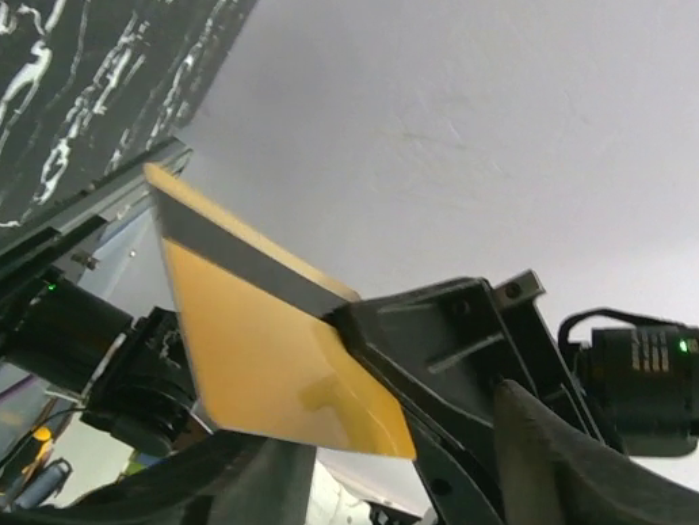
Measured from the fingertips, the tan credit card is 4 centimetres away.
